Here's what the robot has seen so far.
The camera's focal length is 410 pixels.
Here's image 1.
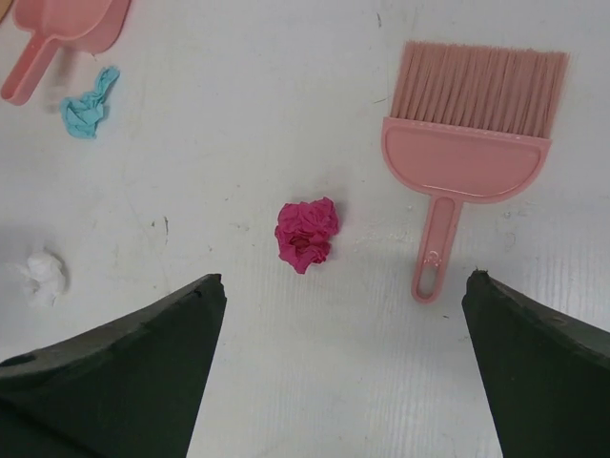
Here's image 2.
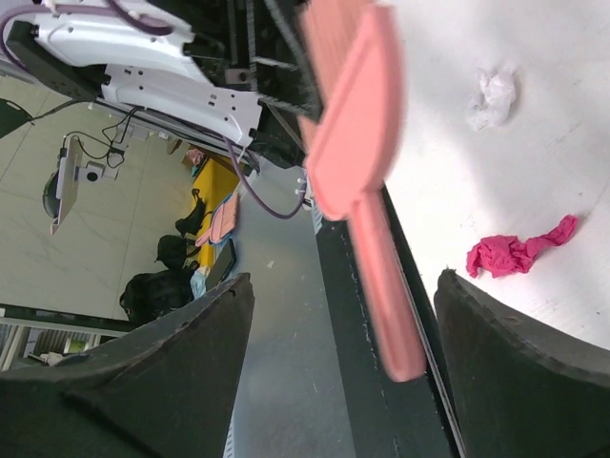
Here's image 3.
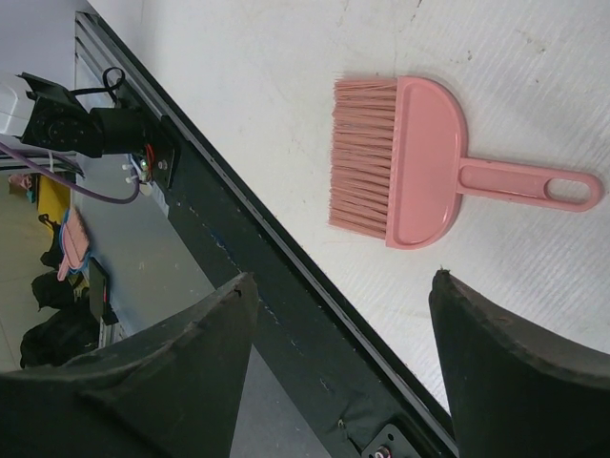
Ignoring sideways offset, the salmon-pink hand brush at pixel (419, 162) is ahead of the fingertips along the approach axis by 135mm.
